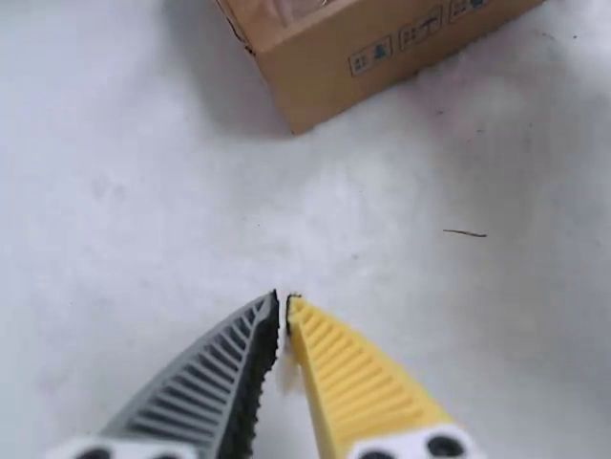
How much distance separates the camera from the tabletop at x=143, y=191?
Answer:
0.204 metres
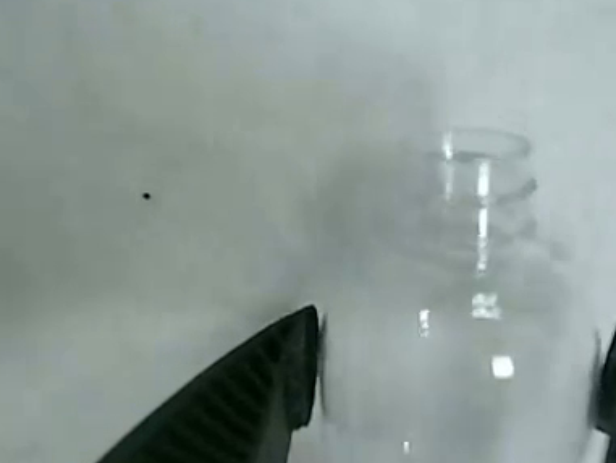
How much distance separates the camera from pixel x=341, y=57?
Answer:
0.122 metres
